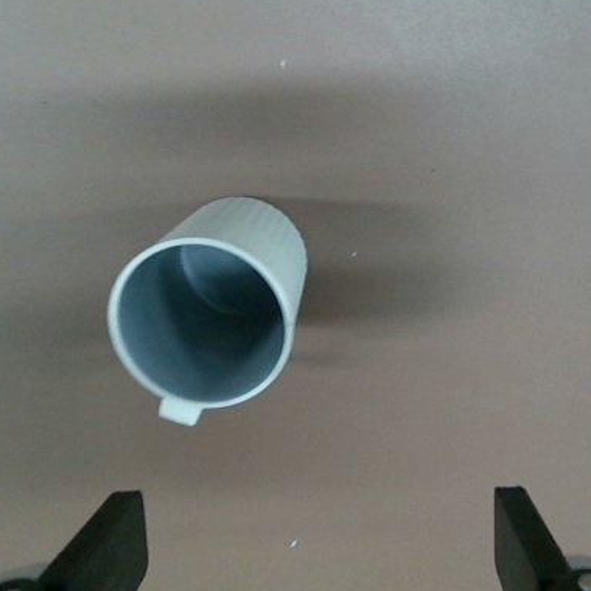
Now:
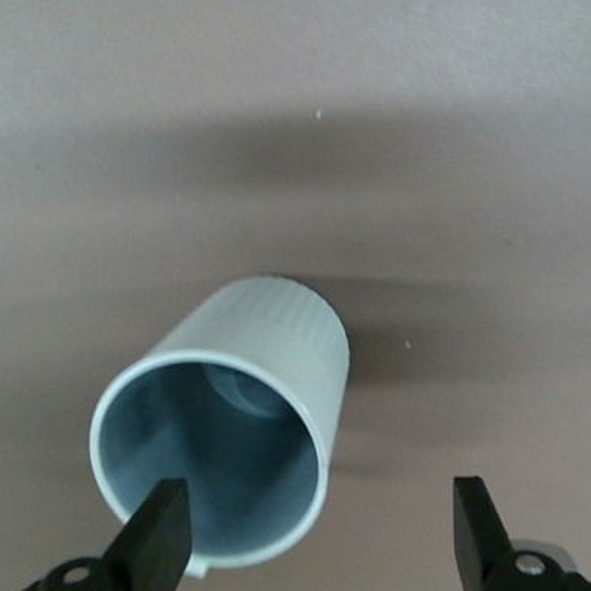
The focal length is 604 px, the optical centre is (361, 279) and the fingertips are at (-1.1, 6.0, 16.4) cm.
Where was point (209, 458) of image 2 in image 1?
[195, 341]
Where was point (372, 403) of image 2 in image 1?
[326, 302]
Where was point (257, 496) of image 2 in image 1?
[236, 365]
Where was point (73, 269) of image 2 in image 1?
[73, 192]
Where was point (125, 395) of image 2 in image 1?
[140, 270]
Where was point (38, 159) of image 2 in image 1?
[39, 104]
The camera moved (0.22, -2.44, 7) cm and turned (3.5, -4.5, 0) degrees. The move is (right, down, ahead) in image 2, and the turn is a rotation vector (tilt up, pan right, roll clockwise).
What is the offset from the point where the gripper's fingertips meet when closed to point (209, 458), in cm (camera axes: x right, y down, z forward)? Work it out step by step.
Same point in image 1: (195, 341)
Lens distortion: small
Without the rotation = (195, 341) rotated by (-3.5, 4.5, 0) degrees = (244, 377)
Disparity in y = 377 - 458 = -81 px
Pixels from centre = 377 - 279 = 98 px
Depth = (focal length × move down - pixels from centre × move ahead) / disparity = (604 × (-2.44) - 98 × 7) / (-81) = (-1473.76 - 686) / (-81) = -2159.76 / (-81) = 26.7 cm
Right of the camera = (x - centre x) × depth / focal length = (209 - 361) × 26.7 / 604 = -6.7 cm
Down from the camera = (y - centre y) × depth / focal length = (458 - 279) × 26.7 / 604 = 7.9 cm
Offset = (right, down, depth) - fingertips = (-6.7, 7.9, 26.7) - (-1.1, 6.0, 16.4) = (-5.6, 1.9, 10.3) cm
Between the fingers? no
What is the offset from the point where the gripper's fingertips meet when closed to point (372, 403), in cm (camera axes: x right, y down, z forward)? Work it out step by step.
Same point in image 1: (326, 302)
Lens distortion: small
Without the rotation = (326, 302) rotated by (-3.5, 4.5, 0) degrees = (373, 339)
Disparity in y = 339 - 403 = -64 px
Pixels from centre = 339 - 279 = 60 px
Depth = (focal length × move down - pixels from centre × move ahead) / disparity = (604 × (-2.44) - 60 × 7) / (-64) = (-1473.76 - 420) / (-64) = -1893.76 / (-64) = 29.6 cm
Right of the camera = (x - centre x) × depth / focal length = (372 - 361) × 29.6 / 604 = 0.5 cm
Down from the camera = (y - centre y) × depth / focal length = (403 - 279) × 29.6 / 604 = 6.1 cm
Offset = (right, down, depth) - fingertips = (0.5, 6.1, 29.6) - (-1.1, 6.0, 16.4) = (1.6, 0.1, 13.2) cm
Between the fingers? no
